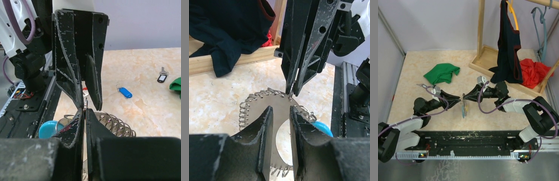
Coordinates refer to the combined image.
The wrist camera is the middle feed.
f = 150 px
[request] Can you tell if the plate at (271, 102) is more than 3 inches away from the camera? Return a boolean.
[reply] true
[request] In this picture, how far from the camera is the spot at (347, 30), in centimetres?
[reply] 26.2 centimetres
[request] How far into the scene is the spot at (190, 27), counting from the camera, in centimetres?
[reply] 45.5 centimetres
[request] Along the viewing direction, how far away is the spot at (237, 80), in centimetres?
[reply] 46.6 centimetres
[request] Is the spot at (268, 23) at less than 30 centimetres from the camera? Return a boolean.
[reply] false
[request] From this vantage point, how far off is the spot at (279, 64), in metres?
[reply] 0.597 metres
